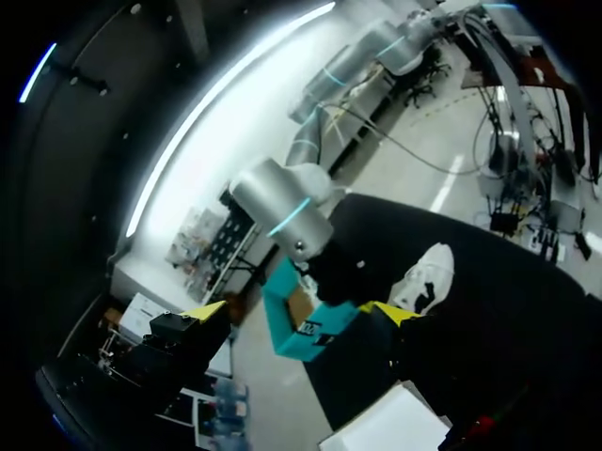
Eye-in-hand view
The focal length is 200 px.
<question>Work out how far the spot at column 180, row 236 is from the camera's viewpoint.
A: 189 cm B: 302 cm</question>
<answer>B: 302 cm</answer>
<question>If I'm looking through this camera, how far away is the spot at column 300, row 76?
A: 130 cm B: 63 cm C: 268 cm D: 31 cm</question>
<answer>C: 268 cm</answer>
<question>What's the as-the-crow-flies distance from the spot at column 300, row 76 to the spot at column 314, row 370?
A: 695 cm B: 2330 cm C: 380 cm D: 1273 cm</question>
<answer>C: 380 cm</answer>
